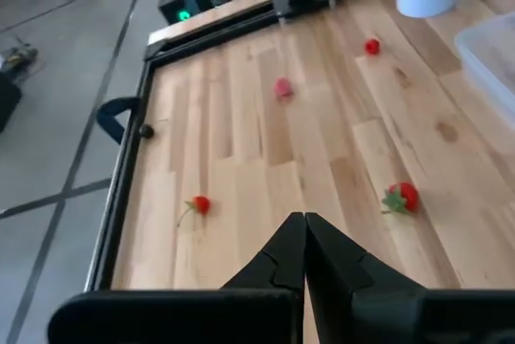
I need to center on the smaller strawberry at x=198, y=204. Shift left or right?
left

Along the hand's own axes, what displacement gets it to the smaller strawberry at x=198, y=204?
12.3 cm to the left / 12.7 cm down / 28.6 cm forward

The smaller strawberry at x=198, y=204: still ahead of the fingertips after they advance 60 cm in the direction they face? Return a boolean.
false

